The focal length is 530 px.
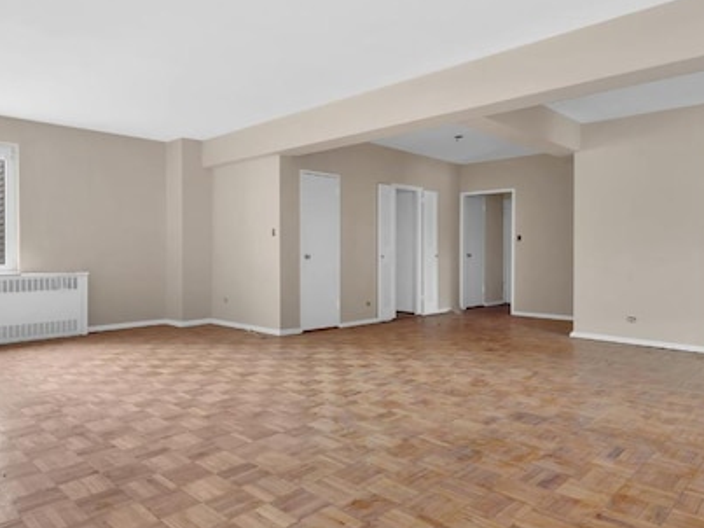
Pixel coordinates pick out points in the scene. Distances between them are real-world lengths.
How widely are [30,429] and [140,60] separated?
2840mm

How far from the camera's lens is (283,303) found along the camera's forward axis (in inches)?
256

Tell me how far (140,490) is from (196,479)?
0.24 m

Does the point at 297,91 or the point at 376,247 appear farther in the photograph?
the point at 376,247

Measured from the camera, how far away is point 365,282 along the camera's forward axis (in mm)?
7712

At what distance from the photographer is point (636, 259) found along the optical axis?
6.22 m

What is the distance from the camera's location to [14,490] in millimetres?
2202

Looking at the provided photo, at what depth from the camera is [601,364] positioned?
5.08 metres

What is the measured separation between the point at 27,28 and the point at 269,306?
405cm

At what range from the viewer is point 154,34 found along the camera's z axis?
11.7 feet

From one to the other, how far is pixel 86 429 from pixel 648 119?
629cm

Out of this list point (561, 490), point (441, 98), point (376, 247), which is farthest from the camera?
point (376, 247)

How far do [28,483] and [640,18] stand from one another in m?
4.32

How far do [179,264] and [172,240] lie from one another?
0.39 metres

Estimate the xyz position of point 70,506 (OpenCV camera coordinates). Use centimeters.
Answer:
(-115, 99, 208)

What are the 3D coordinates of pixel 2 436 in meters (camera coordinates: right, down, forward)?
(-1.97, 0.97, 2.83)

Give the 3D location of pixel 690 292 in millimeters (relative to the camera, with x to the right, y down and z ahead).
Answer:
(3491, 292, 5897)

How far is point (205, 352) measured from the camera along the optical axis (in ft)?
17.4

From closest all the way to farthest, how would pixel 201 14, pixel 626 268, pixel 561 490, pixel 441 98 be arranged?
1. pixel 561 490
2. pixel 201 14
3. pixel 441 98
4. pixel 626 268

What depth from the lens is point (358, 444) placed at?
2.86 m

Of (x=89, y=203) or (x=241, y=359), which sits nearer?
(x=241, y=359)

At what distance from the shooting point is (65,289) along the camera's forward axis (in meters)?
5.95

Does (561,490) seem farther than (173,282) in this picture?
No
